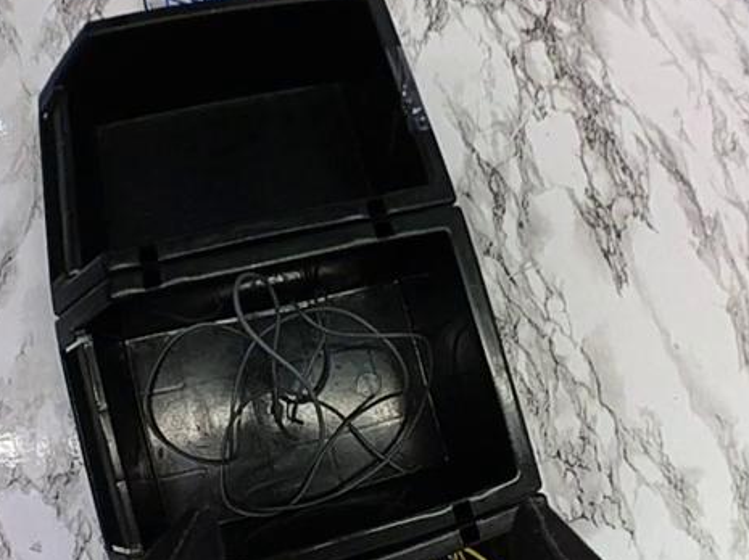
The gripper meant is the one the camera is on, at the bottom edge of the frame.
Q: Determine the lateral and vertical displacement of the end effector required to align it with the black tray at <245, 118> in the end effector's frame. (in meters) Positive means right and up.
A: (-0.066, 0.025)
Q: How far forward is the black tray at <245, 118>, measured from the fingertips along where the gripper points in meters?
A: 0.239
